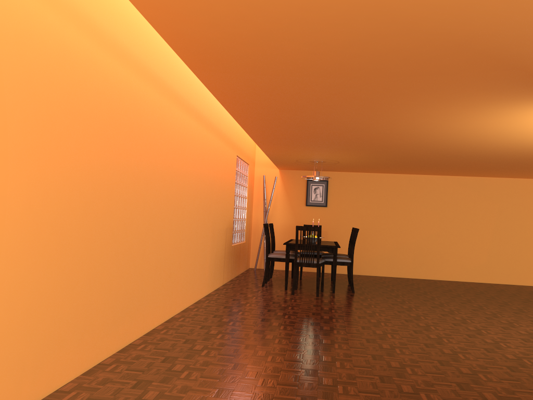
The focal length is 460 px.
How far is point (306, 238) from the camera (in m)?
6.17
